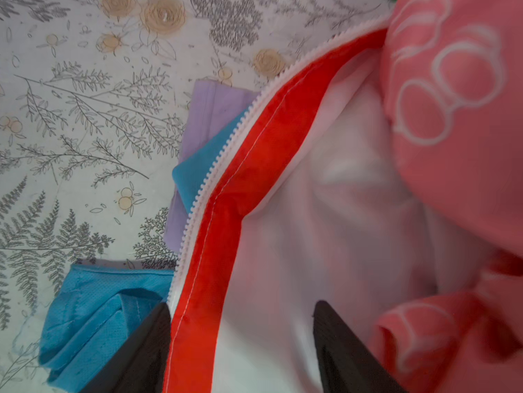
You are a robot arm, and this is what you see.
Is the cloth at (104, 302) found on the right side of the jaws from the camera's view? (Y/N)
N

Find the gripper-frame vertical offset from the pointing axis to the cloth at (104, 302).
down by 5.9 cm

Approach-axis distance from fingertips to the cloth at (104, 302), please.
~5.4 cm

